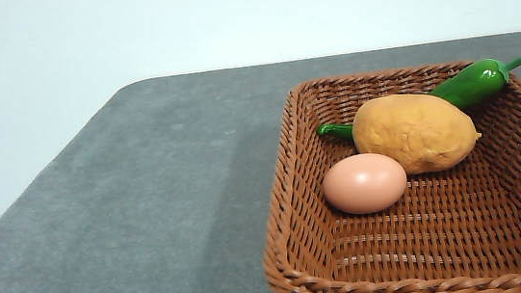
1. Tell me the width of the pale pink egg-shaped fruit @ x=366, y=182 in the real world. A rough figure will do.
60 millimeters.
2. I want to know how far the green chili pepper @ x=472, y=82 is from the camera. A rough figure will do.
363 millimeters.
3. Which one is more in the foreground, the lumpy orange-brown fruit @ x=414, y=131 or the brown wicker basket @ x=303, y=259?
The brown wicker basket.
